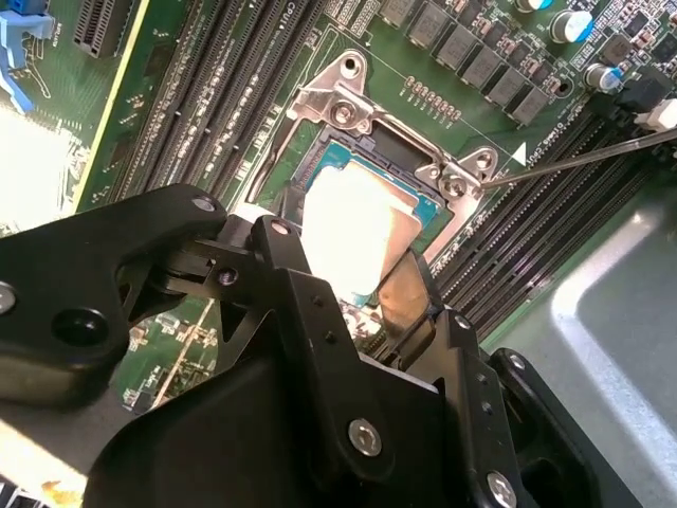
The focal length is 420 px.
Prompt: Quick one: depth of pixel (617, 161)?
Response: 14.5 centimeters.

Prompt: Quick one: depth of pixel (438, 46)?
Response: 12.5 centimeters.

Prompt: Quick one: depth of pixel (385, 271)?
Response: 15.2 centimeters.

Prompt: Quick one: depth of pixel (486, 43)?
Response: 12.6 centimeters.

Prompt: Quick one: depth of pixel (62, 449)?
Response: 5.4 centimeters.

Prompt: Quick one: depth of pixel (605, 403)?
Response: 13.6 centimeters.

